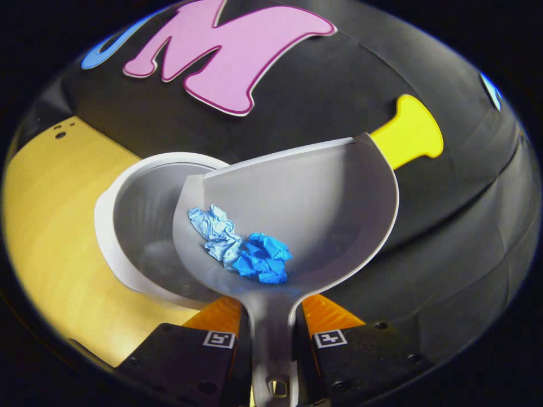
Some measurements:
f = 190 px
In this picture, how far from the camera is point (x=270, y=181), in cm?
That's 19.1 cm.

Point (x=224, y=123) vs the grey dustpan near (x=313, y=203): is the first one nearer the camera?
No

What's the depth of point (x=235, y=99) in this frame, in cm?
26.6 cm from the camera.

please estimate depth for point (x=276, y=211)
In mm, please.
Around 181 mm.

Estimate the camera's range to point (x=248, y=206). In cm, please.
It's roughly 18.9 cm from the lens.

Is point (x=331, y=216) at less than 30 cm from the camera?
Yes

